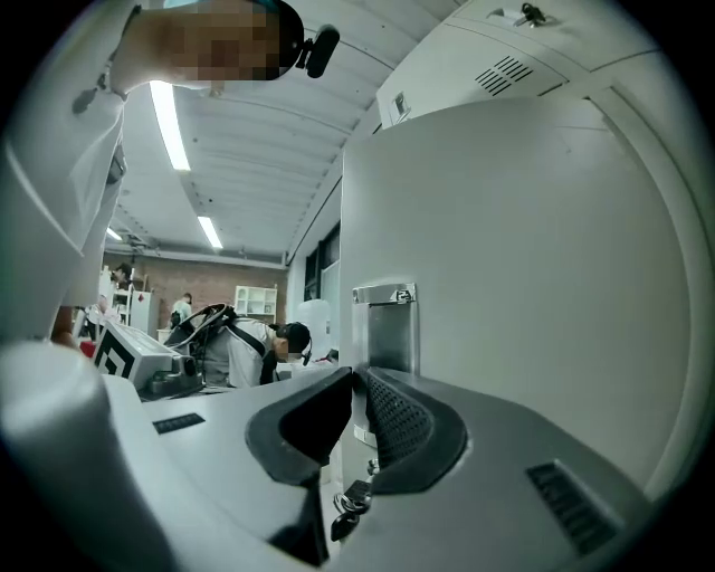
est. distance the metal latch plate seen at (385, 324) to the spot at (335, 172)	80.5 inches.
which farther the metal latch plate seen at (385, 324) vs the spot at (316, 336)	The spot at (316, 336).
depth margin the spot at (200, 301) over the spot at (441, 393)	120.8 inches.
depth at the spot at (295, 399)	2.6 inches.
